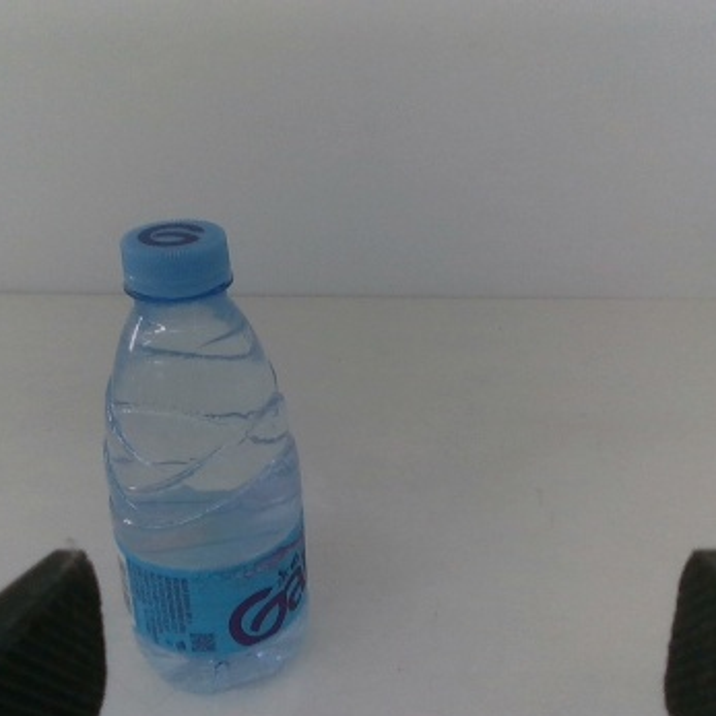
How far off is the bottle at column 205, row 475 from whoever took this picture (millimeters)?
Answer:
Maybe 287 millimeters.
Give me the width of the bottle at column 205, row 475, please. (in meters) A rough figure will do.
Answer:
I'd say 0.07 meters.
